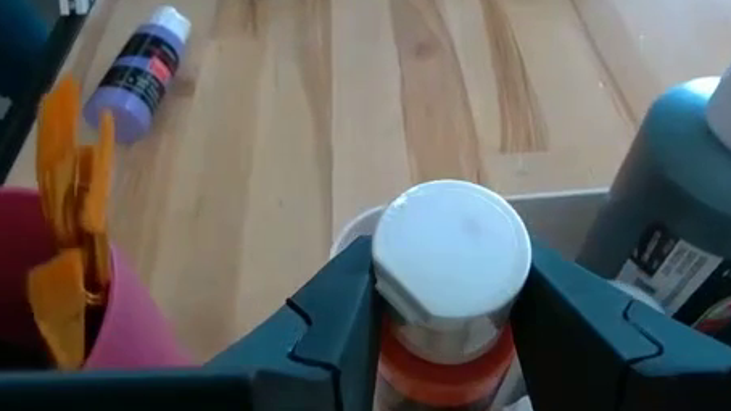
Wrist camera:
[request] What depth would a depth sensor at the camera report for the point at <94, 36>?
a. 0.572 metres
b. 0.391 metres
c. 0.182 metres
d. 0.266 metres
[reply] b
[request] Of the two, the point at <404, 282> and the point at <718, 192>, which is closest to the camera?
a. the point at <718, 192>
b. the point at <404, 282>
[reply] b
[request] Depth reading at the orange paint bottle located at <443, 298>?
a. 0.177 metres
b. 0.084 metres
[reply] b
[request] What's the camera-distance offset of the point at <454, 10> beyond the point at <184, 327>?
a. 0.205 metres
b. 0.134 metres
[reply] b
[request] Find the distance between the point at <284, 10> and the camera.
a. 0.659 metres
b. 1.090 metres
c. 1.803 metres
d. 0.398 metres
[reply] d
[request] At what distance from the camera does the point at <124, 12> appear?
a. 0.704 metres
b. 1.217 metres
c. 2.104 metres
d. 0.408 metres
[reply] d
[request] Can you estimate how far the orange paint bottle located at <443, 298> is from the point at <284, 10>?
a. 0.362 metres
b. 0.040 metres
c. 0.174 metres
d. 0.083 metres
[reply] a
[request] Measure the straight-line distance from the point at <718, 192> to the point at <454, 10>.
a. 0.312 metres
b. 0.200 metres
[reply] a
